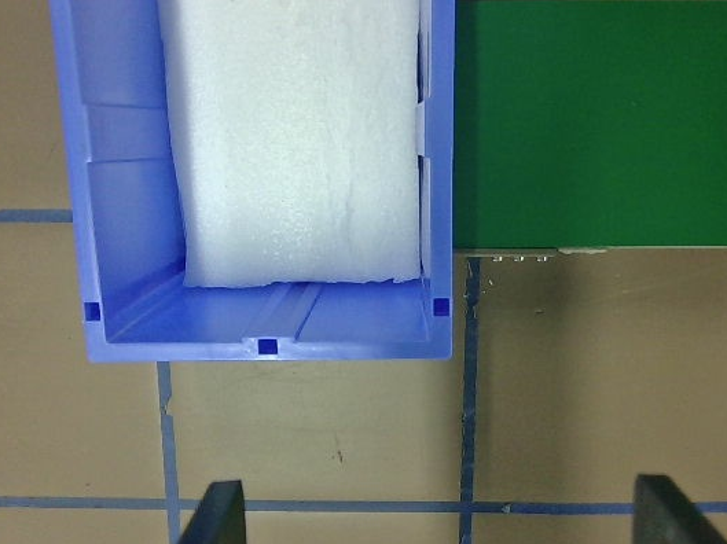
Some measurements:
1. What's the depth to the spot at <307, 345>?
34.6 centimeters
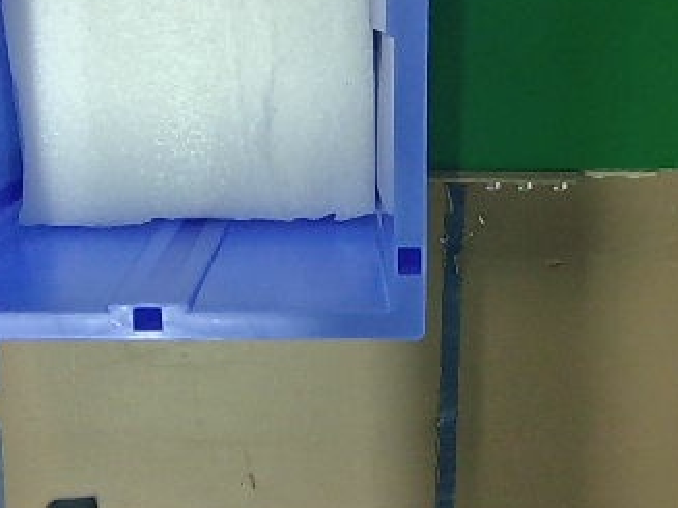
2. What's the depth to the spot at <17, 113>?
41.7 centimeters
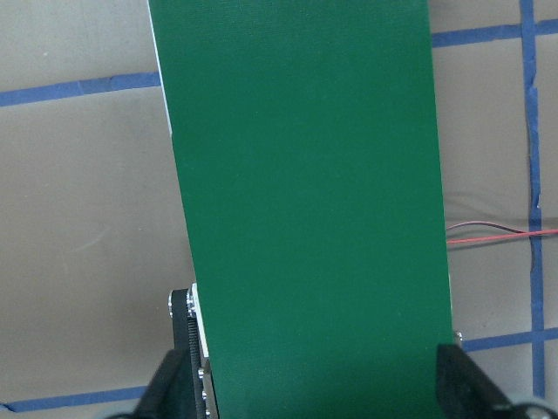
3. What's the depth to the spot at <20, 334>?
31.2 centimeters
